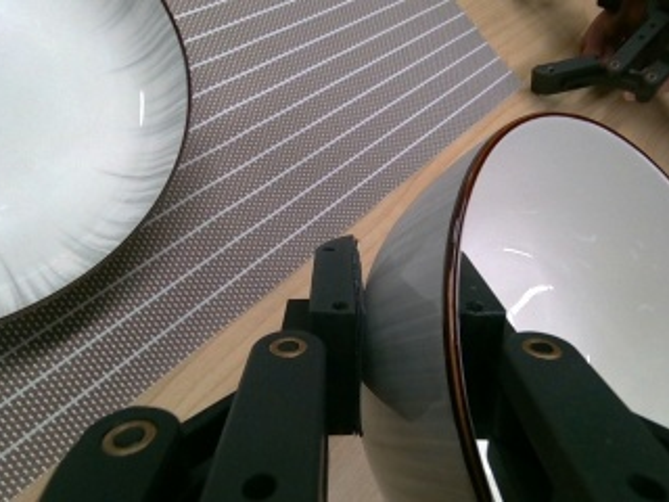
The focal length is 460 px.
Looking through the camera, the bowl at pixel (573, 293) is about seventeen centimetres away.
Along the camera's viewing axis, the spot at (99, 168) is seventeen centimetres out.
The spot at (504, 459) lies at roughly seven centimetres from the camera.
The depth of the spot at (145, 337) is seventeen centimetres.
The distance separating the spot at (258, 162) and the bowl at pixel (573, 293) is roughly fifteen centimetres.
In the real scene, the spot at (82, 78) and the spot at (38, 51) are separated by two centimetres, point to point.
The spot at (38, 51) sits eighteen centimetres from the camera.
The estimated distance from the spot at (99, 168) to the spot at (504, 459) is seventeen centimetres.
